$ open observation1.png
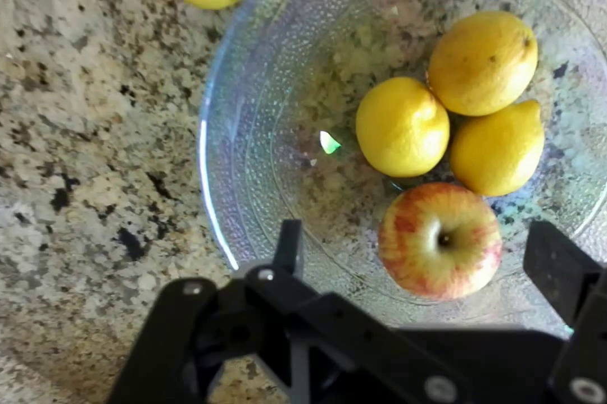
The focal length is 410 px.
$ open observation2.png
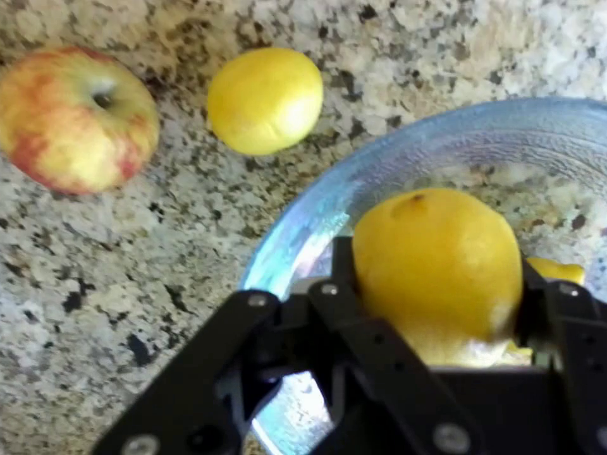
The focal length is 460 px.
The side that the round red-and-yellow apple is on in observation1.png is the right.
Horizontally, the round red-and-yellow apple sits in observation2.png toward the left.
